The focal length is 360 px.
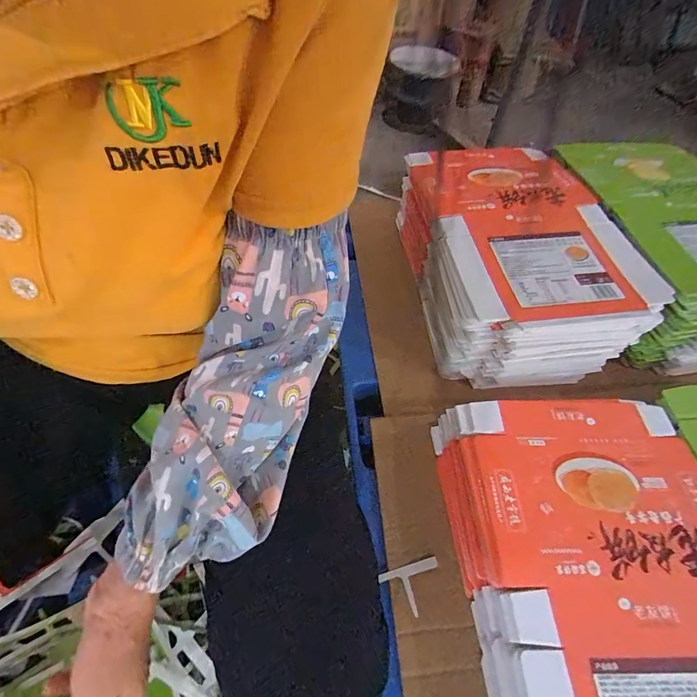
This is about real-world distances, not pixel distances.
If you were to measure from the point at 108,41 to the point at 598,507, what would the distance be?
0.57 m

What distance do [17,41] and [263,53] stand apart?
7.9 cm

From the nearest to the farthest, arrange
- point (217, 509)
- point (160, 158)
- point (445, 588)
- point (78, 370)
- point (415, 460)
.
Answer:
point (160, 158) < point (217, 509) < point (78, 370) < point (445, 588) < point (415, 460)

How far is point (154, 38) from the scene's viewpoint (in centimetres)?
12.2

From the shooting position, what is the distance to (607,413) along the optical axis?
506 millimetres

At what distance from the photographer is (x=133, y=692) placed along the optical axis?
10.48 inches

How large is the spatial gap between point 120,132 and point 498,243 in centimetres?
56.4

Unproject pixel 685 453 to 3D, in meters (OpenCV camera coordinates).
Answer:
(0.437, 0.136, 0.471)

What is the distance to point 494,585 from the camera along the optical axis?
40.6cm

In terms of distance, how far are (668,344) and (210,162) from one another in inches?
27.50

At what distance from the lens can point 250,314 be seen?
236mm

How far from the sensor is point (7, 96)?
12.6cm

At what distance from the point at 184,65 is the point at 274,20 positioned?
3.8cm

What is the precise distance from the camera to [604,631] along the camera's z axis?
380 mm

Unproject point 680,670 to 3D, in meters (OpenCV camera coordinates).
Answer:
(0.323, 0.313, 0.352)

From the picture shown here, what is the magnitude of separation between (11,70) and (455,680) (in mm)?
584

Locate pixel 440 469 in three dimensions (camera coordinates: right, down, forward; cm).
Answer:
(13.8, 18.0, 54.1)

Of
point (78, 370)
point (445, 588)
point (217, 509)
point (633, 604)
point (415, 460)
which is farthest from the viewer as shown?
point (415, 460)

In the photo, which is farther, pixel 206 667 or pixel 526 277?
pixel 526 277

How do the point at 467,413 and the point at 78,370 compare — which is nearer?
the point at 78,370

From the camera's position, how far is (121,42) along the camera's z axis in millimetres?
120

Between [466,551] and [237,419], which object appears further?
[466,551]

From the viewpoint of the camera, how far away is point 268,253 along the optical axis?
0.22 meters
